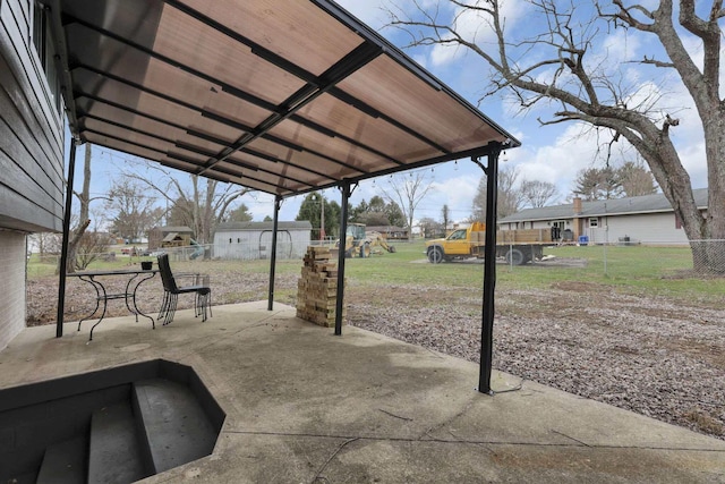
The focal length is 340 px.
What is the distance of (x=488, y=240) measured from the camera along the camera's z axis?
2.58m

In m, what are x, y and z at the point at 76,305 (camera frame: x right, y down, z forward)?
(-5.10, 1.13, 6.06)

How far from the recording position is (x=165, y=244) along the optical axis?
102ft

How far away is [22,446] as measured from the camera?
260cm

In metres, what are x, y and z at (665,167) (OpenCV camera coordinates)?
(8.84, -2.18, 9.91)

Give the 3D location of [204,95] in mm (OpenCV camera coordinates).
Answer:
(-1265, -1170, 2719)

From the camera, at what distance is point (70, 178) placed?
3.78 m

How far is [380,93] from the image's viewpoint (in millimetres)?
2223

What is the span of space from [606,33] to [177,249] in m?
18.6

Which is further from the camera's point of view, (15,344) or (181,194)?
(181,194)

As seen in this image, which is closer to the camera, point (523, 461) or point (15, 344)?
point (523, 461)

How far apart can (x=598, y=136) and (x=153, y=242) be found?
31.2m

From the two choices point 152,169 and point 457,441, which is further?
point 152,169

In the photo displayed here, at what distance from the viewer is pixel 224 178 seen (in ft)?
16.8

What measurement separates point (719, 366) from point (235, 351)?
15.4 ft

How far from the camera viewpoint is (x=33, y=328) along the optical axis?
165 inches

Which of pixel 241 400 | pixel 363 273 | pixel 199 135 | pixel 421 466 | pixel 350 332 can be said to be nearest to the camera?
pixel 421 466

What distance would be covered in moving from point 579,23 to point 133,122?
40.2ft

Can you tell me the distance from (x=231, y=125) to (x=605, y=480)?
11.7 ft

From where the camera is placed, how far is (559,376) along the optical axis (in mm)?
3025

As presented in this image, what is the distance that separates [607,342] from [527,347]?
1.07 metres

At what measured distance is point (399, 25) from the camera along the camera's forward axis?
36.8 feet

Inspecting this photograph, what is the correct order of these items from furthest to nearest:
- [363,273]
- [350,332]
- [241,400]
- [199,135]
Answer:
[363,273]
[350,332]
[199,135]
[241,400]
